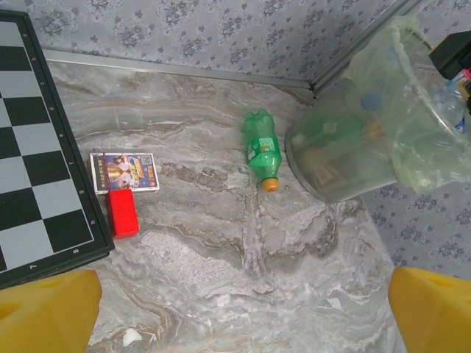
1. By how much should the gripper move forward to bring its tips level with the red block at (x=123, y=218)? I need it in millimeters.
I'd say 238 millimeters.
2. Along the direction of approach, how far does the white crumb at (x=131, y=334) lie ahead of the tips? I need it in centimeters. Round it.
It's 16 centimeters.
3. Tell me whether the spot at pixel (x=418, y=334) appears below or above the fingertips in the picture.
In the picture, the spot at pixel (x=418, y=334) is below the fingertips.
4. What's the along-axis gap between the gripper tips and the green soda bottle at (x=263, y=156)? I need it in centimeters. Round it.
I'd say 42 centimeters.
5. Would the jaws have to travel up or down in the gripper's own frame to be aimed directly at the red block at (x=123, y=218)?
For pointing at the red block at (x=123, y=218), the required vertical shift in the gripper frame is down.
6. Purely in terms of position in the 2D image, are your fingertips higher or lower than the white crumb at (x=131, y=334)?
In the 2D image, the fingertips appear higher than the white crumb at (x=131, y=334).
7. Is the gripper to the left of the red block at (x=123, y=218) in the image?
No.
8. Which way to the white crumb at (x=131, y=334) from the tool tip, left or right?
From what I can see, left.
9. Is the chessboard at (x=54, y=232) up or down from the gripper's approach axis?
For pointing at the chessboard at (x=54, y=232), the required vertical shift in the end effector's frame is down.
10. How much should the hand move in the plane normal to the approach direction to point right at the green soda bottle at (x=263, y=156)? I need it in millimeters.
Move the gripper 38 millimeters right and 120 millimeters down.
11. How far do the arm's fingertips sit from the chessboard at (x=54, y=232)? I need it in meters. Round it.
Around 0.30 meters to the chessboard at (x=54, y=232).
